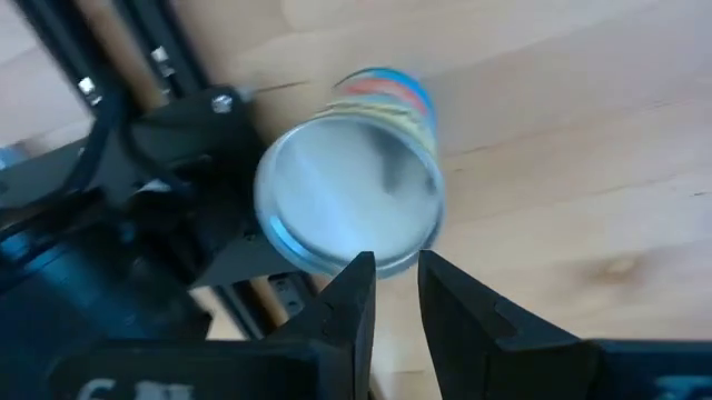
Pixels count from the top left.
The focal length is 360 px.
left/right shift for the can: left by 2.0 cm
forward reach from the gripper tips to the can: 2.9 cm
